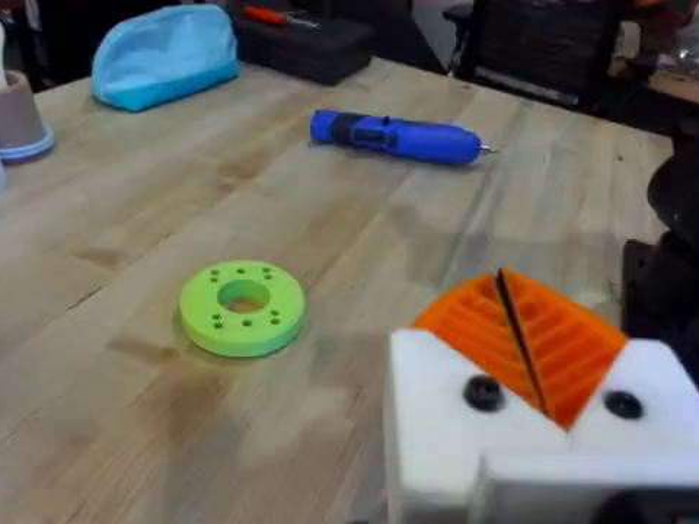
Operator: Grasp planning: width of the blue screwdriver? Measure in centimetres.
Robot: Width-wise, the blue screwdriver comes in at 4.2 cm.
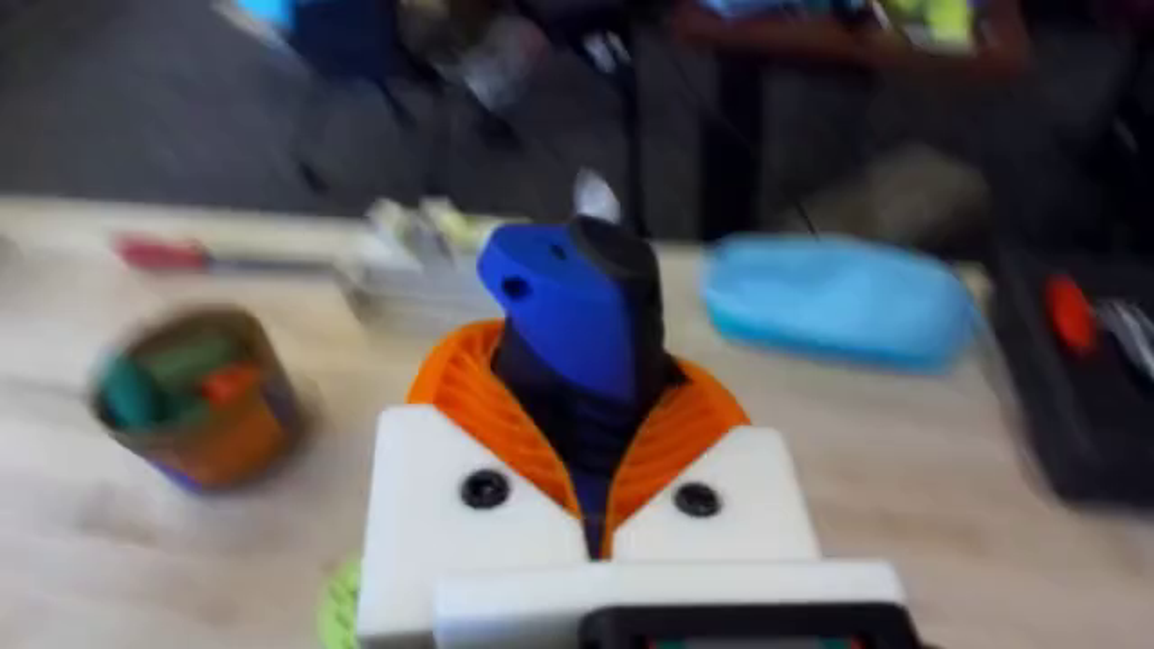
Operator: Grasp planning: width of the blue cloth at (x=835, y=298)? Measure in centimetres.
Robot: Width-wise, the blue cloth at (x=835, y=298) comes in at 10.9 cm.
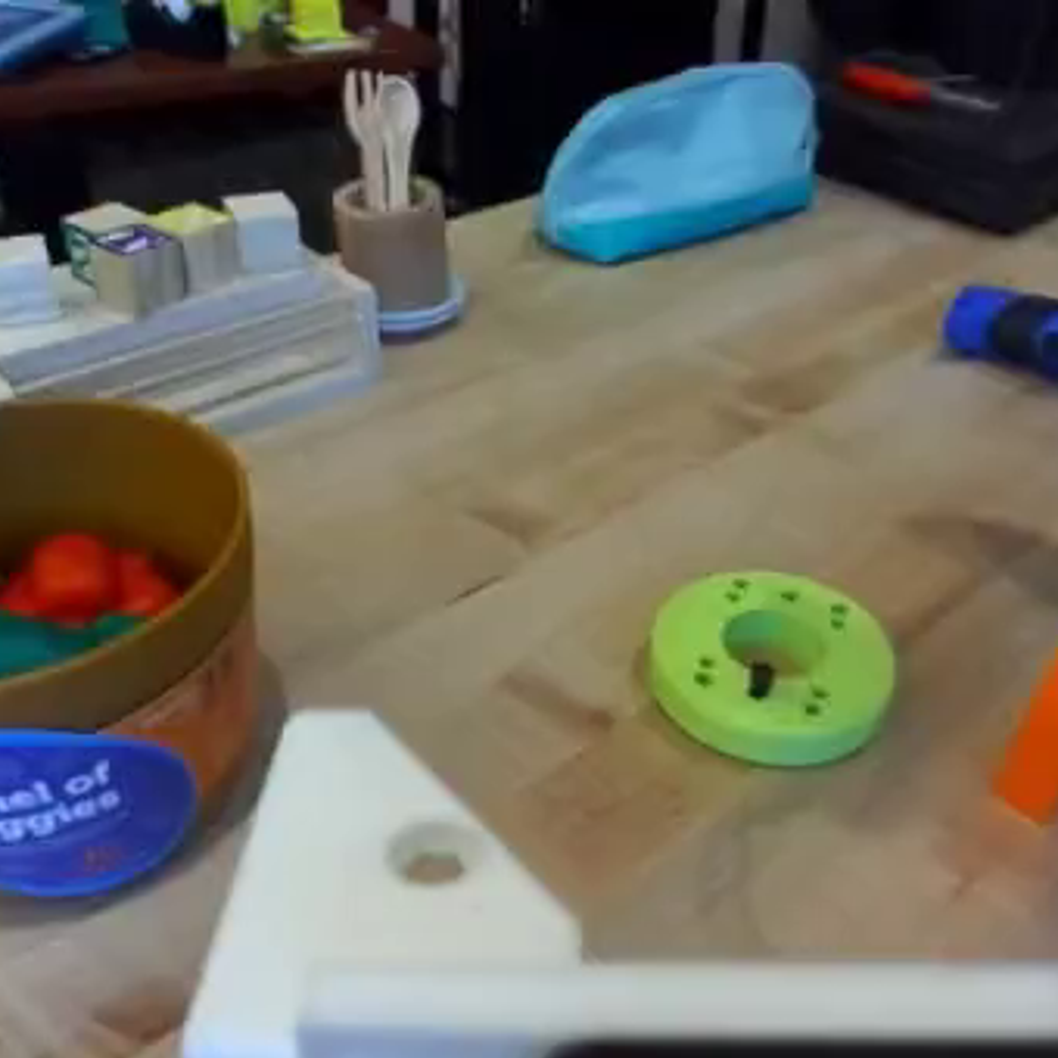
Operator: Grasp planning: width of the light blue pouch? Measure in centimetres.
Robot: Width-wise, the light blue pouch comes in at 9.8 cm.
